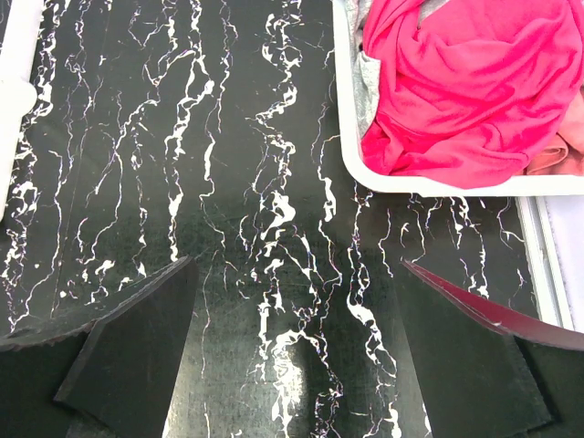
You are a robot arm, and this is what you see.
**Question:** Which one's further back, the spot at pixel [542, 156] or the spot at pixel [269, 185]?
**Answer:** The spot at pixel [269, 185]

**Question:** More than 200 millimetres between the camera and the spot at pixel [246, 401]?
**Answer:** Yes

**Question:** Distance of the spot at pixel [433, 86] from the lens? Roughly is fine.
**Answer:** About 299 millimetres

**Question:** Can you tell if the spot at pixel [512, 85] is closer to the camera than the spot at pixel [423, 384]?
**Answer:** No

